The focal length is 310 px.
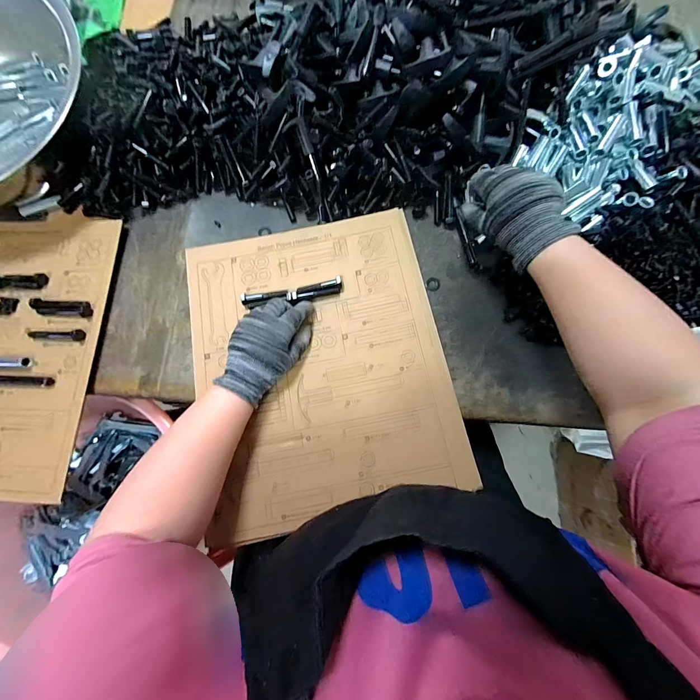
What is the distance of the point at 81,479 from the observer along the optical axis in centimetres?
53.6

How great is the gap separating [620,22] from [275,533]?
2.347 feet

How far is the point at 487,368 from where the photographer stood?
0.40 m

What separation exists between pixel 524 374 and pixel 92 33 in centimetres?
83.3

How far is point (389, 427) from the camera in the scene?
373 mm

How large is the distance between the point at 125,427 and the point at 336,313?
0.46 meters

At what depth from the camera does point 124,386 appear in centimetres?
41.3

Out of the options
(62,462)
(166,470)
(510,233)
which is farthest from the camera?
(62,462)

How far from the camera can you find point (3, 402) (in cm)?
40.9

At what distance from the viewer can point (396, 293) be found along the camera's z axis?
16.16 inches

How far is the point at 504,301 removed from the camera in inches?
16.68

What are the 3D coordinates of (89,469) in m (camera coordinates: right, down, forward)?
(-0.460, 0.212, 0.552)

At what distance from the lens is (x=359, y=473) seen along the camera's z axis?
360 mm

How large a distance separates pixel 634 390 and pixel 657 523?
0.10 m

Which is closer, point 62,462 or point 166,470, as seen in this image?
point 166,470

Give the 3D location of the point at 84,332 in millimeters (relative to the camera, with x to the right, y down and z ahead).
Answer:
(-353, -23, 416)

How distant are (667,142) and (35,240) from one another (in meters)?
0.86

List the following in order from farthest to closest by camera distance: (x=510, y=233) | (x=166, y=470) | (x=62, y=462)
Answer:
(x=62, y=462) > (x=510, y=233) > (x=166, y=470)

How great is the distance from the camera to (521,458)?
1076 mm

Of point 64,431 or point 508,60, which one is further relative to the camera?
point 64,431

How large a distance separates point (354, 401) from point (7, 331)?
48.3cm

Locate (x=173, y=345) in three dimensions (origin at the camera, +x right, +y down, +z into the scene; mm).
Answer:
(-239, -6, 422)

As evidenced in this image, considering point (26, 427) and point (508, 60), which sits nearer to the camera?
point (508, 60)
